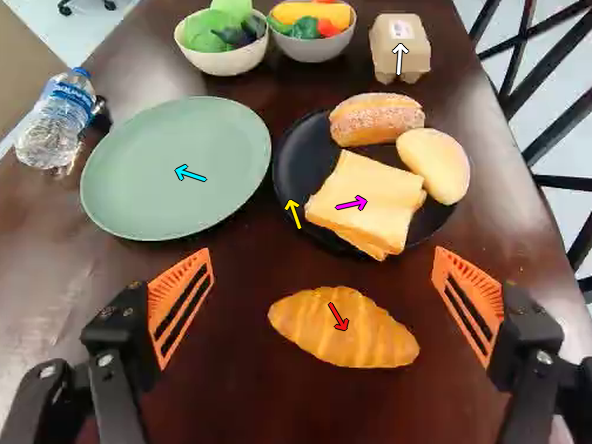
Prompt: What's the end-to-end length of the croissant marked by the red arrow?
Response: 121 mm

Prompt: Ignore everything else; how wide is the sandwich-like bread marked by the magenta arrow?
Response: 107 mm

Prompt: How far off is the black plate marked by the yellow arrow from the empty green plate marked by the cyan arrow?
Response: 168 mm

